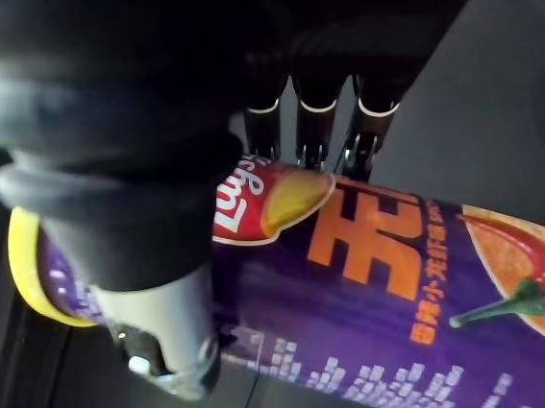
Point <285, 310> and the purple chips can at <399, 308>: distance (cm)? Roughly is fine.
4
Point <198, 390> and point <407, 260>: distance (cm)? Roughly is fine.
8
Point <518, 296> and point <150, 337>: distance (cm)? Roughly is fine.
11
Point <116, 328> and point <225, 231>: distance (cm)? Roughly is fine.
4
